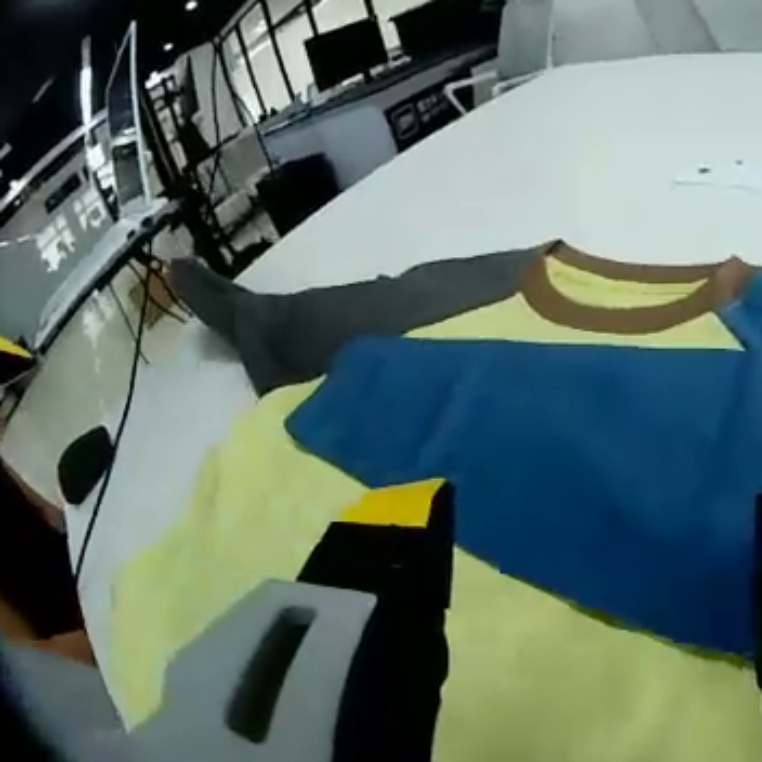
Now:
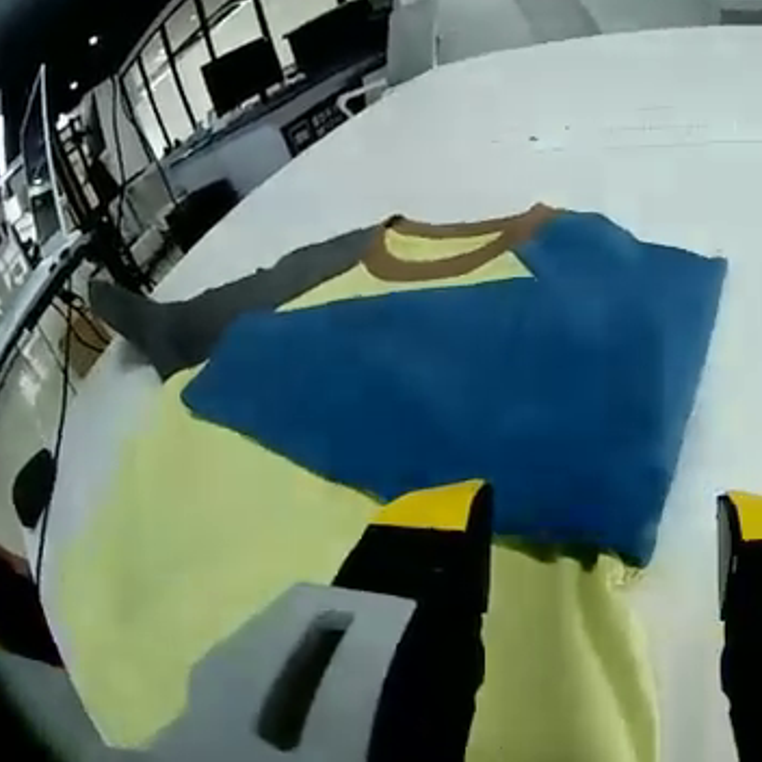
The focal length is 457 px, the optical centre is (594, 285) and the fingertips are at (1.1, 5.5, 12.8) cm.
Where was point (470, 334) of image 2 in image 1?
[678, 415]
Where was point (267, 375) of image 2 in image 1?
[399, 418]
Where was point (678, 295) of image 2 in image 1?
out of view
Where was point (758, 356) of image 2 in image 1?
out of view
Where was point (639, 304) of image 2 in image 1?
out of view
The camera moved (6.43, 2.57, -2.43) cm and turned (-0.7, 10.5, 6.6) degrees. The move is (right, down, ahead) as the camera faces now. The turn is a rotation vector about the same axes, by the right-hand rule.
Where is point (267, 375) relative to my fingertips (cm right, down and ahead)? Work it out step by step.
In image 1: (399, 418)
Lens distortion: noticeable, but triangulation still works here
Without the rotation = (399, 418) rotated by (0.7, -10.5, -6.6) degrees = (310, 454)
Parallax in y = 454 - 375 = 79 px
Pixels from centre = 454 - 285 = 169 px
Depth = (focal length * move down - pixels from centre * move ahead) / parallax = (457 * 2.57 - 169 * (-2.43)) / 79 = (1174.49 - (-410.67)) / 79 = 1585.16 / 79 = 20.1 cm
Right of the camera: about -18.1 cm
Down from the camera: about 4.9 cm
From the fingertips = (right, down, depth) - fingertips = (-18.1, 4.9, 20.1) - (1.1, 5.5, 12.8) = (-19.2, -0.6, 7.3) cm
Between the fingers? no
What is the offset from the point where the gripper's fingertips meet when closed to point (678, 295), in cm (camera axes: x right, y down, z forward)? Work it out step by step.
In image 1: out of view, so can't triangulate
Depth: about 20.2 cm
Right of the camera = (x - centre x) * depth / focal length = (678 - 594) * 20.2 / 457 = 3.7 cm
Down from the camera = (y - centre y) * depth / focal length = (295 - 285) * 20.2 / 457 = 0.4 cm
From the fingertips = (right, down, depth) - fingertips = (3.7, 0.4, 20.2) - (1.1, 5.5, 12.8) = (2.6, -5.1, 7.4) cm
Between the fingers? no
